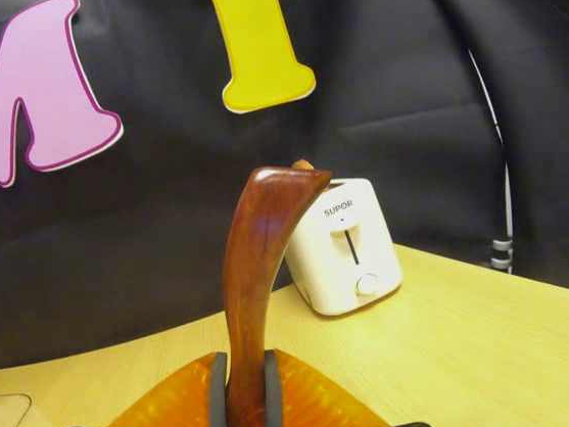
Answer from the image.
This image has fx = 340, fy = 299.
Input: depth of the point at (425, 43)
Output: 50.0 cm.
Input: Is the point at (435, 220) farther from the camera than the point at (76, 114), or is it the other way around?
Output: The point at (435, 220).
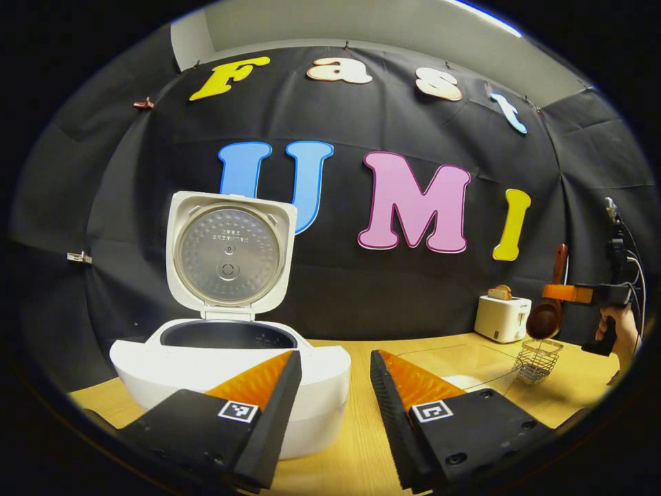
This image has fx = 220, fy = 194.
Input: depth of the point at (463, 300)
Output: 63.4 cm.
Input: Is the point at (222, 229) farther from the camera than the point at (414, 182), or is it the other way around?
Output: The point at (414, 182).
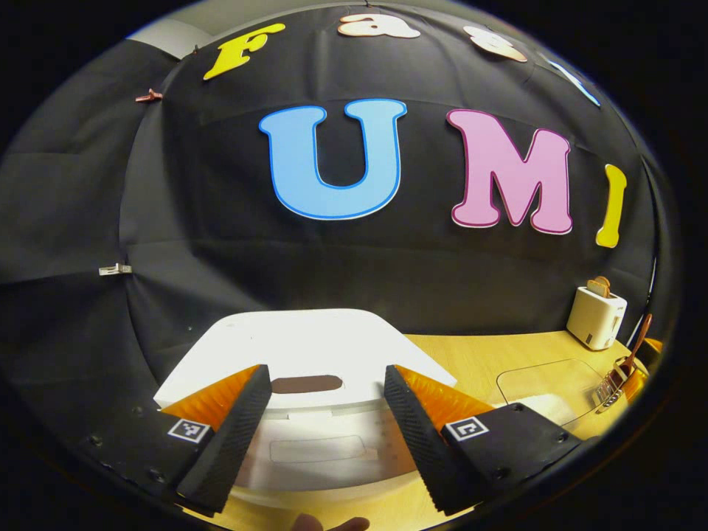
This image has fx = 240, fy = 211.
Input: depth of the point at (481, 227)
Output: 46.0 cm.
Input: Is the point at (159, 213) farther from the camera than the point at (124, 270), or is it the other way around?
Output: The point at (159, 213).
